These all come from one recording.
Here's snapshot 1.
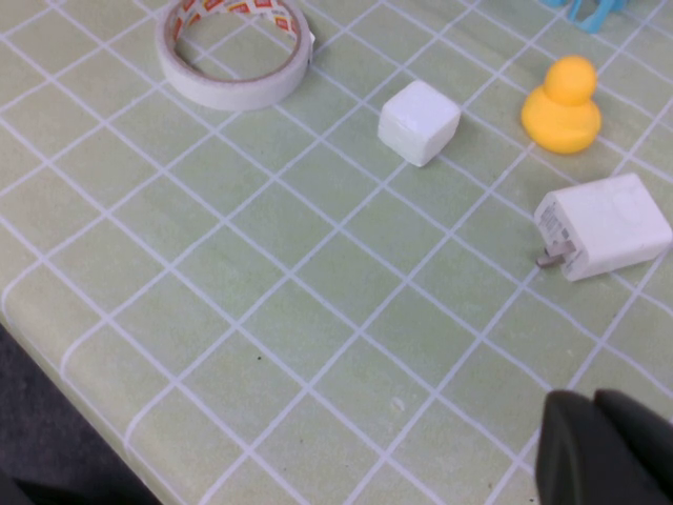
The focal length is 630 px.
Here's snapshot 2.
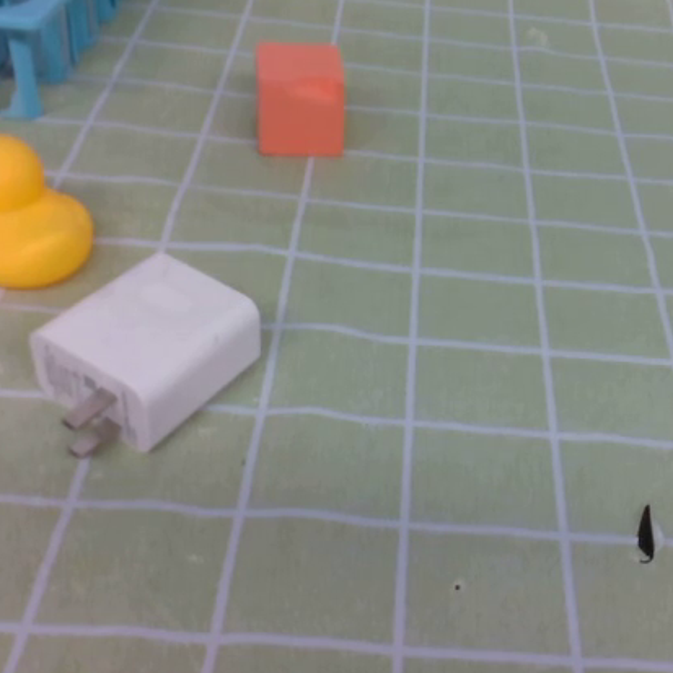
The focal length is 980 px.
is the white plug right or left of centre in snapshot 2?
left
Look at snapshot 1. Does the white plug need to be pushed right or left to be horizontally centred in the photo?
left
